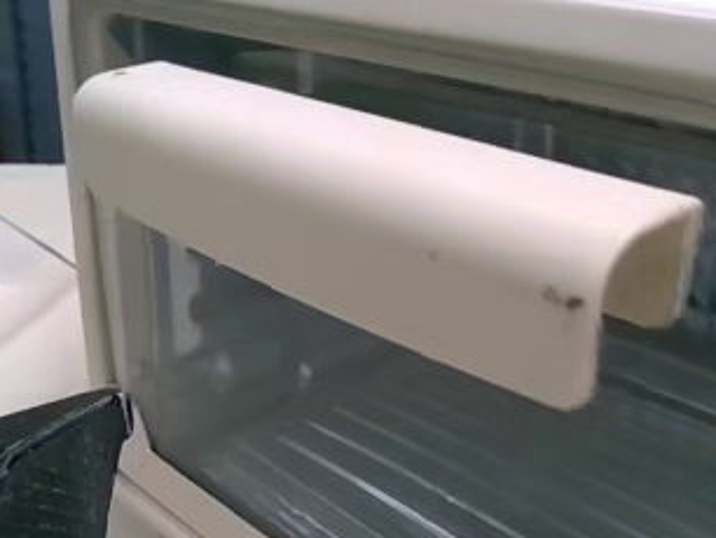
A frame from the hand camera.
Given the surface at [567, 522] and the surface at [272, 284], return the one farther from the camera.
surface at [567, 522]
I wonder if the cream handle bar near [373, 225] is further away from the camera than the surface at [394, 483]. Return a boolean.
False
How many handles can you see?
I can see one handle.
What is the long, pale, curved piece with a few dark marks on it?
It is a handle on the front of a clear-windowed door.
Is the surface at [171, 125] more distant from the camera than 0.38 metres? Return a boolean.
False
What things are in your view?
A cream handle, a glass-fronted door, a pale frame, a pale tiled surface and part of a black gripper.
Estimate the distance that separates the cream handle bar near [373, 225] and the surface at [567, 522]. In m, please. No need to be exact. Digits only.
0.17
